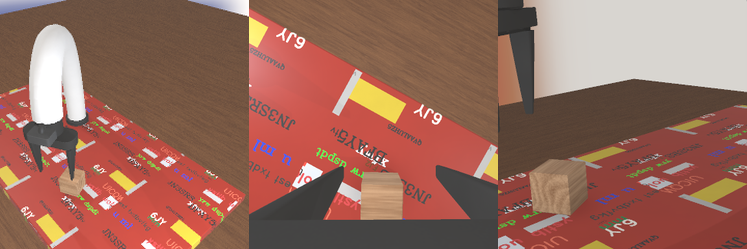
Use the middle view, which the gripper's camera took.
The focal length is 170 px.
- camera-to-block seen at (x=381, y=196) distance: 22.2 cm
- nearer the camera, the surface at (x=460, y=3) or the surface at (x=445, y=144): The surface at (x=445, y=144)
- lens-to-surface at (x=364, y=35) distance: 111.2 cm
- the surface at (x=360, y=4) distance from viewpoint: 110.9 cm
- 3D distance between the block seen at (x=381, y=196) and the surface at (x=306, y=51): 25.5 cm
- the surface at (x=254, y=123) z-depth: 27.8 cm
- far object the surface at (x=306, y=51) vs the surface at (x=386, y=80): The surface at (x=386, y=80)
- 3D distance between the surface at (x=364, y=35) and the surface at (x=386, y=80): 34.0 cm
